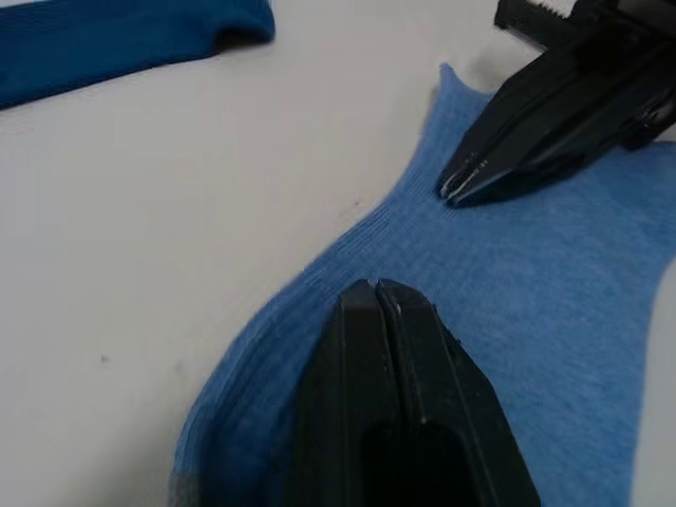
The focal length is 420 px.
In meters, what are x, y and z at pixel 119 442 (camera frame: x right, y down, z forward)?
(-0.041, 0.036, 0.079)

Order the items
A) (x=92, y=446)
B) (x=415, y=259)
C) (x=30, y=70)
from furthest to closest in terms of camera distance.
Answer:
(x=30, y=70)
(x=415, y=259)
(x=92, y=446)

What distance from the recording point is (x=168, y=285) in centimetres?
10.2

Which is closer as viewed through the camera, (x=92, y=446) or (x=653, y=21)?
(x=92, y=446)

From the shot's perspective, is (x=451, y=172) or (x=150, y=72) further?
(x=150, y=72)

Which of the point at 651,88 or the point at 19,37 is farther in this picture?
the point at 19,37

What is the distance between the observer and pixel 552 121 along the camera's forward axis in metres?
0.118

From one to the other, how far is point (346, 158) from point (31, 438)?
0.107 meters

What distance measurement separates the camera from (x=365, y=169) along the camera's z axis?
133 mm

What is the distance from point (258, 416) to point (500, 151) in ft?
0.314

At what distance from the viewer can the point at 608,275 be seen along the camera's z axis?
112mm

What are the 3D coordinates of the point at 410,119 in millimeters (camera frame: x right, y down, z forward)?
(27, -48, 153)

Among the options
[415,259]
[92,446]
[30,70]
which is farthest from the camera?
[30,70]

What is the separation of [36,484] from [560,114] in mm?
150

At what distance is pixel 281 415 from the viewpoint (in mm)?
77

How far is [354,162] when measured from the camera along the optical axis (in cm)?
13.6

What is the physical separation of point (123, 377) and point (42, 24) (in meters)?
0.169

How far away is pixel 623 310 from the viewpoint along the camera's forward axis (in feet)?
0.347

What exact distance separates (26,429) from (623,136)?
0.172m

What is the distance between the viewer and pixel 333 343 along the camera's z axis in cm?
7.1

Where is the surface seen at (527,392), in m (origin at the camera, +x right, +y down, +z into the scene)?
(0.042, 0.031, 0.091)

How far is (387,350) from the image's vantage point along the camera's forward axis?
0.067 meters

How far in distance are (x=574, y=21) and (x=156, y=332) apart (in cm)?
16.5
